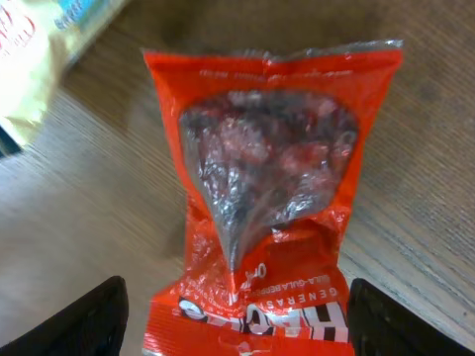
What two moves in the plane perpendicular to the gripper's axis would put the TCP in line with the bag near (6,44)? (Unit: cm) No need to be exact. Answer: To center the bag near (6,44) on the tool axis, the gripper moves 10 centimeters to the left and 7 centimeters up.
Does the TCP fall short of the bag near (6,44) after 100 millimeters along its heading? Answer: no
